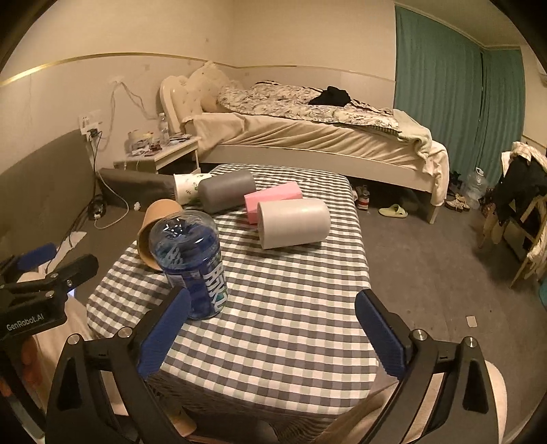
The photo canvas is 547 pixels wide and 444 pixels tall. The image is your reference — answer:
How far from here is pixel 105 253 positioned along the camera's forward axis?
0.567 m

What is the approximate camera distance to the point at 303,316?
225mm

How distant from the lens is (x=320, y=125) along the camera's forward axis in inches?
45.57

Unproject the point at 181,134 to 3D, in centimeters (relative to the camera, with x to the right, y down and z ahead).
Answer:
(-66.7, -69.5, 132.6)

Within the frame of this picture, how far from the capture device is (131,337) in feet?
0.198

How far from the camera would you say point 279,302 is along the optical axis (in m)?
0.240

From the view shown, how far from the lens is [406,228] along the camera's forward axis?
123.3 centimetres

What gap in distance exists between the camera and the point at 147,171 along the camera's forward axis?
945mm

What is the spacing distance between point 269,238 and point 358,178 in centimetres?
142.5

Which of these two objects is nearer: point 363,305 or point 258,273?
point 363,305

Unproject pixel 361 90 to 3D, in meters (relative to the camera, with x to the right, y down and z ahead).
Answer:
(1.116, -1.742, 2.050)

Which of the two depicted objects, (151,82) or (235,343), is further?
(151,82)

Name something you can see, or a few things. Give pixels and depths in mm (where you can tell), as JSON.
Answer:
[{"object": "beige cup", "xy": [293, 224], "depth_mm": 287}, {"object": "bed", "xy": [307, 136], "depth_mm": 1205}, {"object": "printed label", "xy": [191, 263], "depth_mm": 172}, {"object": "checkered table", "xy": [293, 307], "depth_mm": 235}, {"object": "brown paper cup", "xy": [156, 222]}]

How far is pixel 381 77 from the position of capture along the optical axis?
186.6 cm

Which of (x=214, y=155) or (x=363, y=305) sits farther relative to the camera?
(x=214, y=155)

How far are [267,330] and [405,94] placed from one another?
305.4 cm

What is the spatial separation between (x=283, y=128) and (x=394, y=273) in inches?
41.59

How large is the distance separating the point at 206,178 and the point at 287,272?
26.2 centimetres
